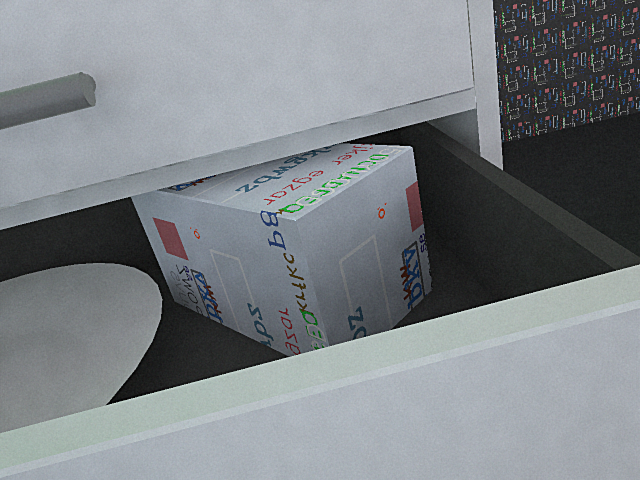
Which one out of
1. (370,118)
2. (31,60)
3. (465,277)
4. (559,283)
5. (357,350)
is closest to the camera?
(357,350)

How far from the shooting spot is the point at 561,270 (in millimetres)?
151

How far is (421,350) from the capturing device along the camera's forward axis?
93 millimetres

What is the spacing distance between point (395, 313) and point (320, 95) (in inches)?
3.82

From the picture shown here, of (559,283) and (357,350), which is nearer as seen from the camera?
(357,350)

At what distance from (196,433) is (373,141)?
24.5 centimetres

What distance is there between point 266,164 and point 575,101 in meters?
3.446

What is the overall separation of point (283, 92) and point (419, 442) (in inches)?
5.64

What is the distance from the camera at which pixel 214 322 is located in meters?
0.254

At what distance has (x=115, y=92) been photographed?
189 millimetres

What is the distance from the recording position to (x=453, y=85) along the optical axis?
0.670 ft

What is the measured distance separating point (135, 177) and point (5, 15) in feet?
0.238

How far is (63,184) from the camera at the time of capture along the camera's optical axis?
0.201 metres

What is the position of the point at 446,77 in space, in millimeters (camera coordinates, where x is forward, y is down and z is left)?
(202, -66, -51)

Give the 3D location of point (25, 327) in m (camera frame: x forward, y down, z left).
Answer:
(0.282, 0.050, 0.167)

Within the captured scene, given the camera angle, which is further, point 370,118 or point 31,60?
point 370,118

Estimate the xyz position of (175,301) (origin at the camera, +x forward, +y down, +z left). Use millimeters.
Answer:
(280, 35, 81)

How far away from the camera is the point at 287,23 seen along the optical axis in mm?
187

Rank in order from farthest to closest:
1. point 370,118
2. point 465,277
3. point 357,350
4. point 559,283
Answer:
point 465,277 → point 370,118 → point 559,283 → point 357,350

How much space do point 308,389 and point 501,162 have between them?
0.589 ft

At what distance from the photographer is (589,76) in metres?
3.078

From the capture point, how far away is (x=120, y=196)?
0.218m

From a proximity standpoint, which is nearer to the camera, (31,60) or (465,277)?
(31,60)
